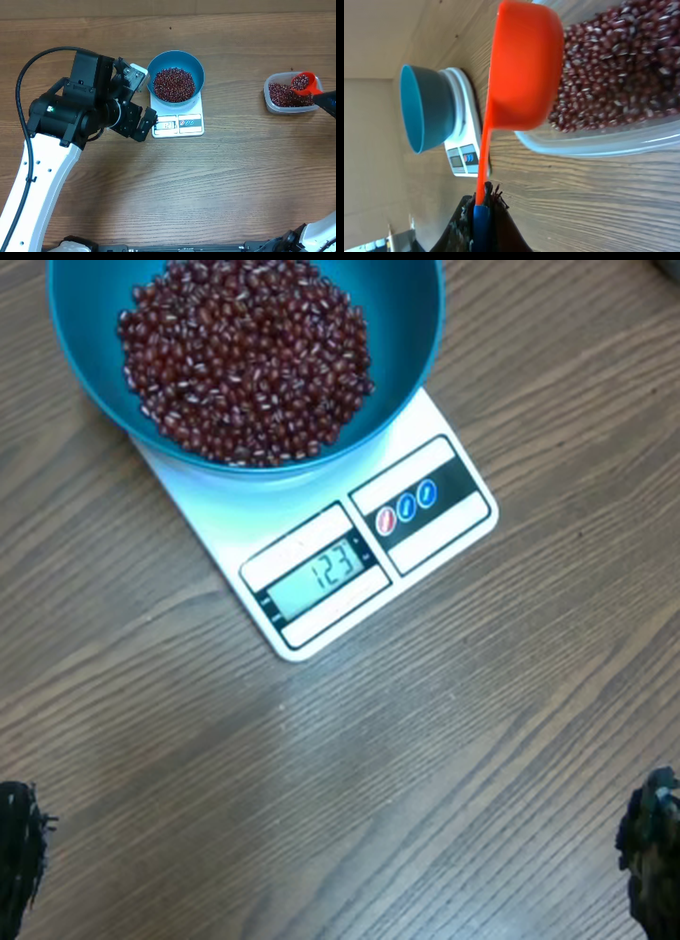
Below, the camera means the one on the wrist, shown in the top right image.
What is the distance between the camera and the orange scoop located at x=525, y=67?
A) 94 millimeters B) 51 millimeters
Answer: A
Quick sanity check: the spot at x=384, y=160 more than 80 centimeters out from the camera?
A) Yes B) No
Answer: A
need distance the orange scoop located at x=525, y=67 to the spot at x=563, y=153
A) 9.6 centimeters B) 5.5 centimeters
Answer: A
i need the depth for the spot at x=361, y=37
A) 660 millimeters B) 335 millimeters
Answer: A
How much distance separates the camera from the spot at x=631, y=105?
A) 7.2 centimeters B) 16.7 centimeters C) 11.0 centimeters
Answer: B
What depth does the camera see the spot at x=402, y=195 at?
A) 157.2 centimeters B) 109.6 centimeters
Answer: B
